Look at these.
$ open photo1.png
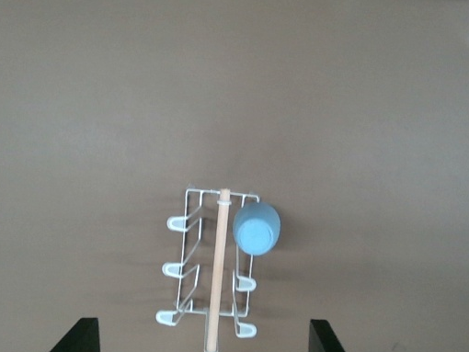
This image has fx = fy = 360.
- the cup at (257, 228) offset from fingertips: Right by 0.053 metres, then up by 0.002 metres, then forward by 0.337 metres
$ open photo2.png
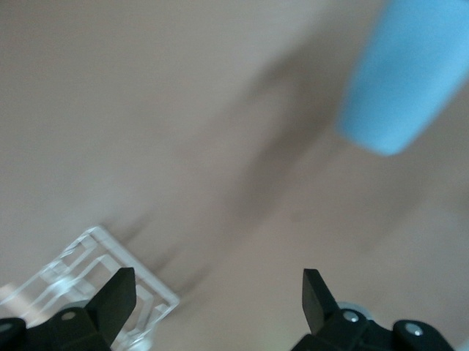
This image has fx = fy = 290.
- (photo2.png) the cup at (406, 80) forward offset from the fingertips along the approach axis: 0.057 metres
